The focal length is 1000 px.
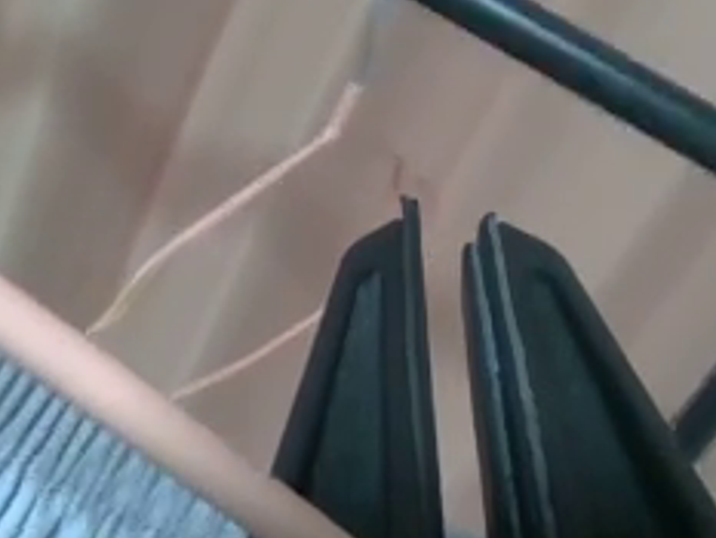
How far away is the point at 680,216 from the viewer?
0.675 metres

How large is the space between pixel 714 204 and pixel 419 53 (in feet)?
0.731

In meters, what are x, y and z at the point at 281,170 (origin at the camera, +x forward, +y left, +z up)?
(0.718, 0.055, 0.070)

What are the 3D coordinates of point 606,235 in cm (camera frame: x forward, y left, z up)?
(69.6, -17.5, 2.3)

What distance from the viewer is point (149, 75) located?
2.289ft

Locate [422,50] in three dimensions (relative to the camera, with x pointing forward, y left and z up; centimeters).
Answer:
(66.4, -4.3, 14.4)

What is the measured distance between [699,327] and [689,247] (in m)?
0.072

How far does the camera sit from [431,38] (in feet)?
2.175

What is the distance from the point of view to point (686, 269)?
2.281 ft

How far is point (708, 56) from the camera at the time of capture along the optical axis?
63.3cm

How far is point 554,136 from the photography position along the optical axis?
675 millimetres

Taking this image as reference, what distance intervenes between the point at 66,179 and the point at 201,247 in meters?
0.111

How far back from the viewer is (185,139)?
718 mm

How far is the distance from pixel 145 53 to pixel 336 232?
18.3 cm

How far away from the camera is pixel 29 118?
0.726m

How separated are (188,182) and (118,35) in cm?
11.5

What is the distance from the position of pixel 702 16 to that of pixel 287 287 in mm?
351

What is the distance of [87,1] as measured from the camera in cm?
67.8
